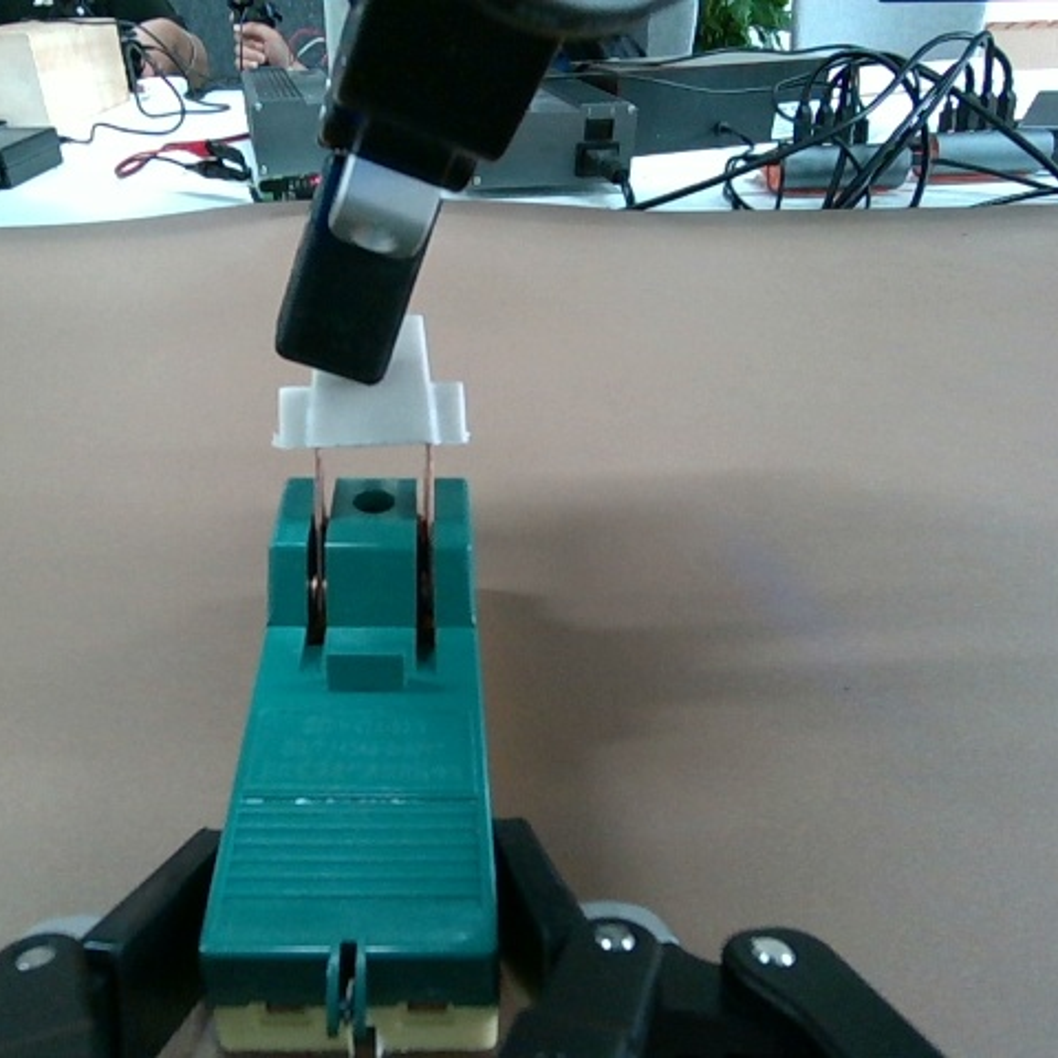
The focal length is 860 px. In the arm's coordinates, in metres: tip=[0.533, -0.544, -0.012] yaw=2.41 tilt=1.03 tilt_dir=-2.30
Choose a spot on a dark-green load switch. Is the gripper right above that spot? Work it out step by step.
Dark-green load switch: pixel (349, 752)
Spot straight below the gripper: (363, 861)
Gap right in the image ≈ 0.000 m
Gap up in the image ≈ -0.001 m
Image right, in the arm's axes = (cos(yaw), sin(yaw)) = (cos(2.41), sin(2.41)) = (-0.744, 0.668)
Image up, in the arm's axes = (-sin(yaw), cos(yaw)) = (-0.668, -0.744)
Move = gap right · image right + gap up · image up = 0.000 · (-0.744, 0.668) + (-0.001) · (-0.668, -0.744) = (0.001, 0.001) m
Target = tip + move = (0.533, -0.544) + (0.001, 0.001) = (0.534, -0.543) m
Distance to move = √(0.001² + 0.001²) = 0.001 m
Lined up (within 0.02 m)? 0.001 < 0.02, so yes
